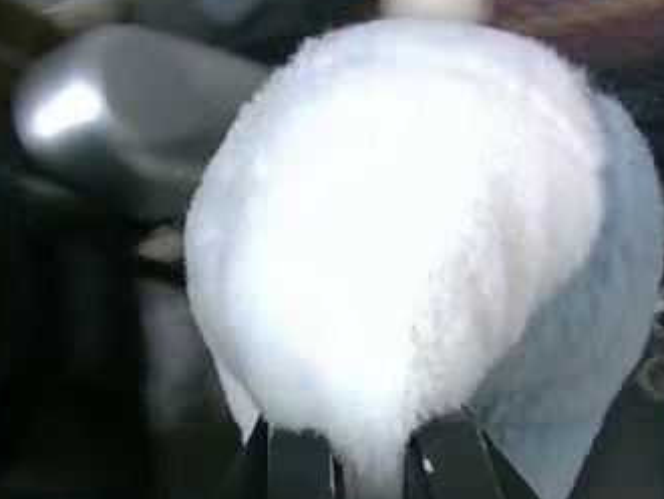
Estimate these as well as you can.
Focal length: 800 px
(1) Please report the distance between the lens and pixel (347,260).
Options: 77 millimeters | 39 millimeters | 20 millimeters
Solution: 77 millimeters
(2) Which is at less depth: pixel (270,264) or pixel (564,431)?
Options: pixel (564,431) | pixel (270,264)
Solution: pixel (270,264)
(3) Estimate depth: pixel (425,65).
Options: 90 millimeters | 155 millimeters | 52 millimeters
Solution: 90 millimeters
